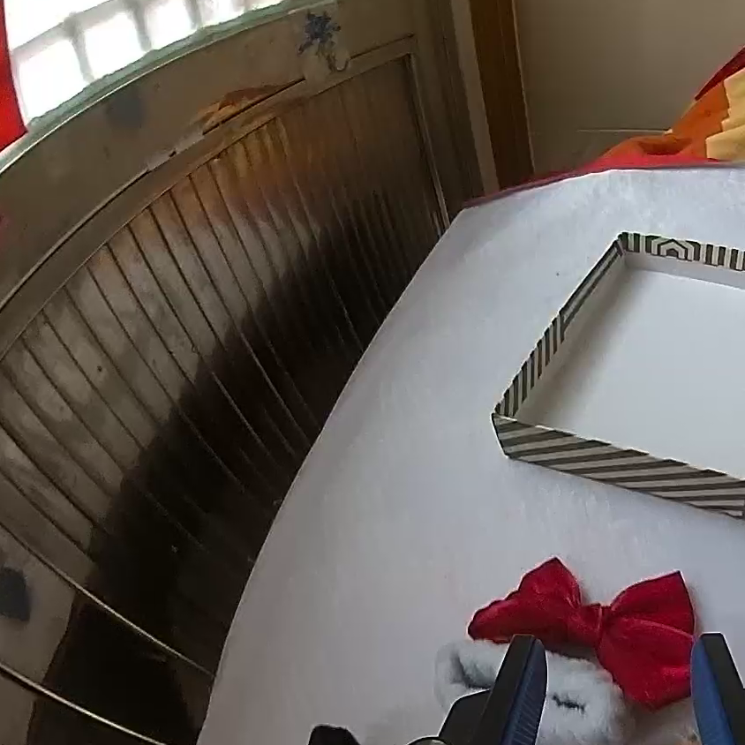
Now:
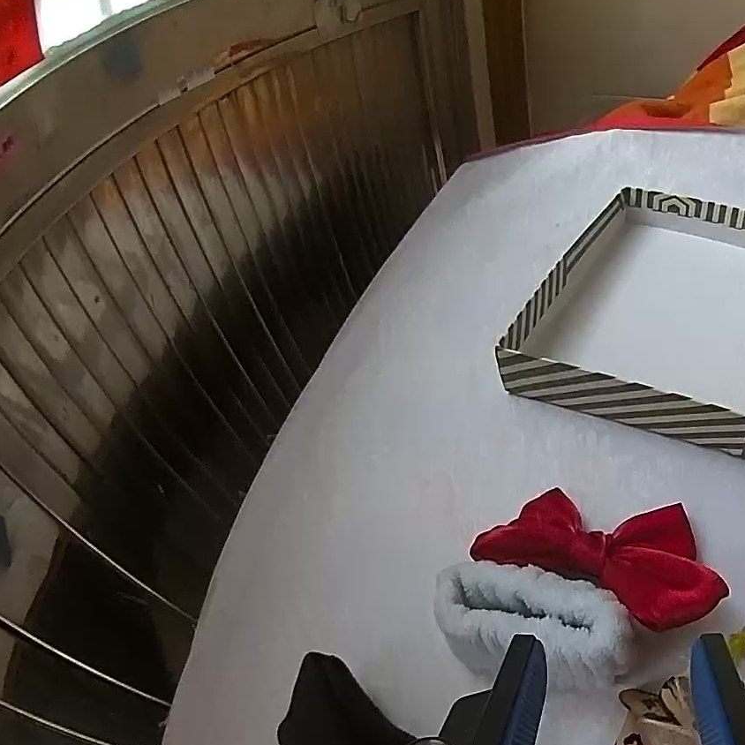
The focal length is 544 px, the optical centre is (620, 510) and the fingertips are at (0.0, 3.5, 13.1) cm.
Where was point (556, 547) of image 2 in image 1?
[553, 622]
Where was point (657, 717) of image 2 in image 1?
out of view
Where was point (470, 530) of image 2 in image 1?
[470, 605]
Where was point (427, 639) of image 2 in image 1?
[432, 712]
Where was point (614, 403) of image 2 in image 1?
[612, 469]
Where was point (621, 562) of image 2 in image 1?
[618, 636]
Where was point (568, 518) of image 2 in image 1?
[566, 590]
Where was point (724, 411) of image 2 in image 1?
[721, 476]
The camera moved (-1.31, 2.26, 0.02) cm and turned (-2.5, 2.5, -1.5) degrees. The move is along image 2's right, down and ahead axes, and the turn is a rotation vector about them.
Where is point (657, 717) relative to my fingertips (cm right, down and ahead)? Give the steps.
Match in image 1: out of view, so can't triangulate
Depth by eye: about 20.5 cm
Right of the camera: about 1.5 cm
Down from the camera: about 8.2 cm
From the fingertips = (right, down, depth) - fingertips = (1.5, 8.2, 20.5) - (0.0, 3.5, 13.1) = (1.5, 4.7, 7.4) cm
Is that point where the fingertips would close? no
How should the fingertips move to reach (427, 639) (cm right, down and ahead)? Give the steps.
Match in image 1: (432, 712)
Lens distortion: too large to triangulate
Depth by eye: about 23.8 cm
Right of the camera: about -9.0 cm
Down from the camera: about 6.0 cm
From the fingertips = (right, down, depth) - fingertips = (-9.0, 6.0, 23.8) - (0.0, 3.5, 13.1) = (-9.0, 2.5, 10.7) cm
Is that point where the fingertips would close? no
